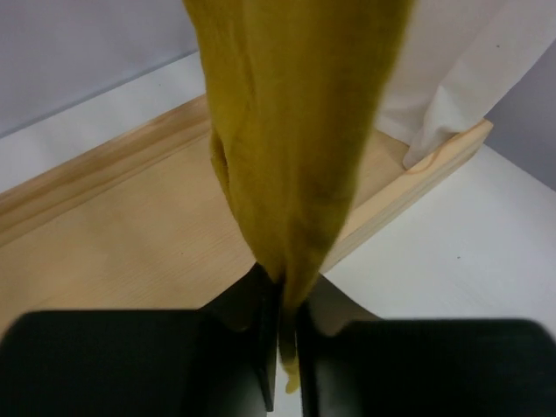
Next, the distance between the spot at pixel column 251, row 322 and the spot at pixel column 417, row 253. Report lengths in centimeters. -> 29.9 cm.
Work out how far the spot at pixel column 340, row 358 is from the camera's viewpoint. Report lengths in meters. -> 0.048 m.
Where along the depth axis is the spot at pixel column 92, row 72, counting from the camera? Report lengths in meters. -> 0.478 m.
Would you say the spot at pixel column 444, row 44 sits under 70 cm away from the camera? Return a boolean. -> True
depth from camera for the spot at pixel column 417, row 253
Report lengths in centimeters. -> 33.2 cm.
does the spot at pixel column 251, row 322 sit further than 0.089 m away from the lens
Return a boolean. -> False
